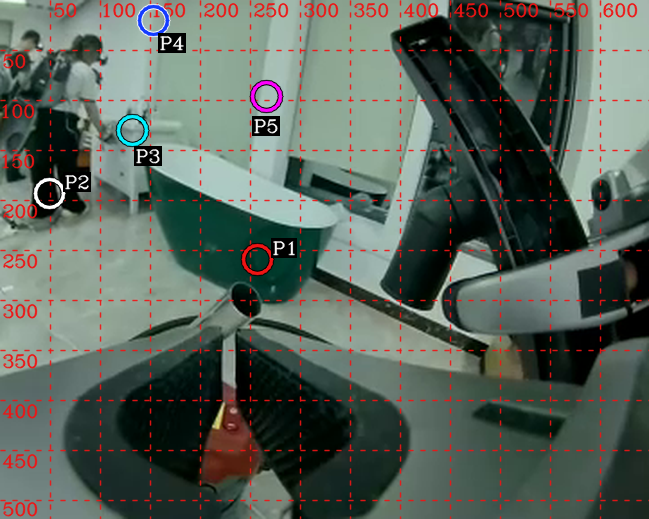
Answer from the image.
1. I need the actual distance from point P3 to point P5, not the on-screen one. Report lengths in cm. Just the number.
113
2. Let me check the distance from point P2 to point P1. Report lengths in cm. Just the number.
175
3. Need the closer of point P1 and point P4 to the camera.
point P1
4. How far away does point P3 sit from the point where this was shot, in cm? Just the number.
158
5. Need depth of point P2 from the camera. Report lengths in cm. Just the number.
131
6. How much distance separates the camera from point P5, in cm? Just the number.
158
